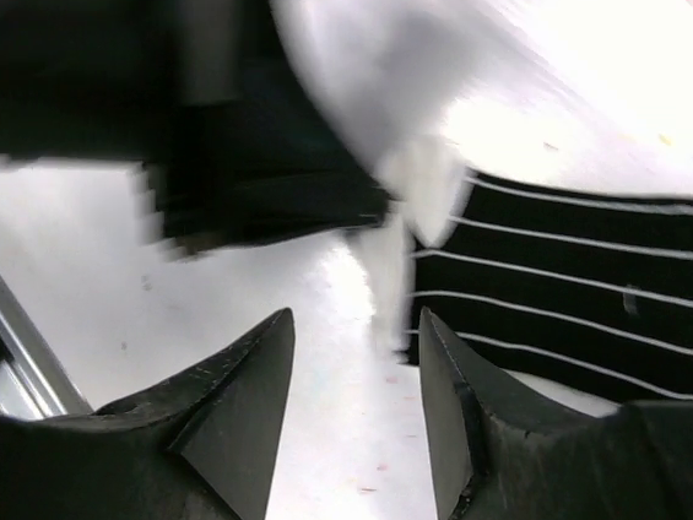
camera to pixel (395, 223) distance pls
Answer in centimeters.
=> I'd say 22.8 centimeters.
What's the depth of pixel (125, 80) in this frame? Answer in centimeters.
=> Pixel (125, 80) sits about 12.7 centimeters away.
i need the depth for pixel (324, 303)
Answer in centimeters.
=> That's 24.1 centimeters.
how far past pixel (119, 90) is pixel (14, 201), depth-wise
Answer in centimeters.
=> 19.0 centimeters behind.
